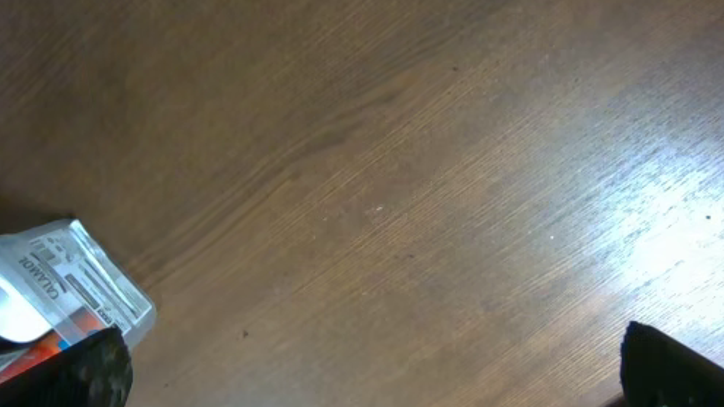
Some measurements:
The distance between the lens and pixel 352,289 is 0.39m.
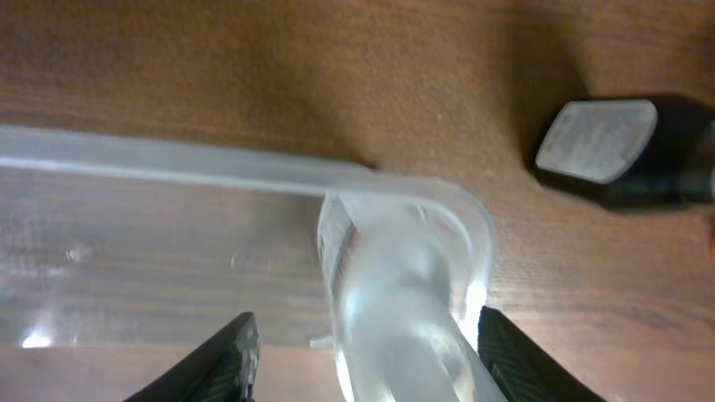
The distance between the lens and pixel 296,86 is 0.18m.
